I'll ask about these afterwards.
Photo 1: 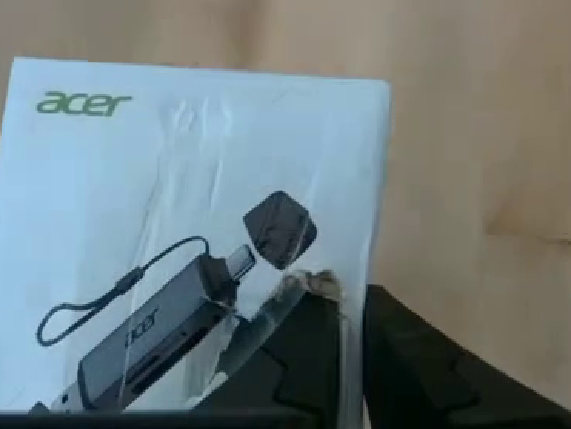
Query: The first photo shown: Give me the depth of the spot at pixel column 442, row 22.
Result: From where the picture was taken, the spot at pixel column 442, row 22 is about 220 mm away.
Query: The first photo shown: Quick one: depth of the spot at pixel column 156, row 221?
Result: The spot at pixel column 156, row 221 appears at a camera distance of 104 mm.
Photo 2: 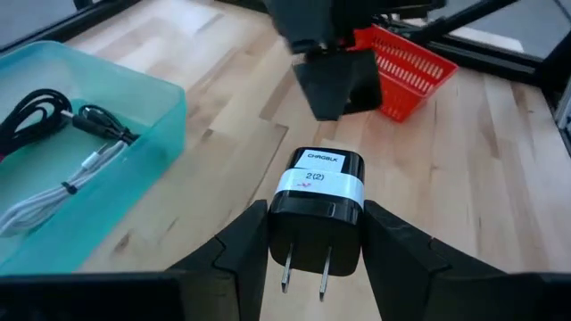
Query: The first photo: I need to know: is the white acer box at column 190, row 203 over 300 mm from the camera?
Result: No
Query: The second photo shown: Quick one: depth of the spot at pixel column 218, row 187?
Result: The camera sees the spot at pixel column 218, row 187 at a depth of 323 mm.
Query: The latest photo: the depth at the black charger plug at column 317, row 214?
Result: The black charger plug at column 317, row 214 lies at roughly 90 mm from the camera.
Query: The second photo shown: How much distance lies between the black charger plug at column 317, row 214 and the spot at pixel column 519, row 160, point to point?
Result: The direct distance between the black charger plug at column 317, row 214 and the spot at pixel column 519, row 160 works out to 447 mm.
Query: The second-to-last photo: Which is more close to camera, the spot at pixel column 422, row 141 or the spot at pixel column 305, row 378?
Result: Between the spot at pixel column 422, row 141 and the spot at pixel column 305, row 378, the one closer to the camera is the spot at pixel column 305, row 378.
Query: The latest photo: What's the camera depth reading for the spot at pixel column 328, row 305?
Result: The camera is separated from the spot at pixel column 328, row 305 by 271 mm.
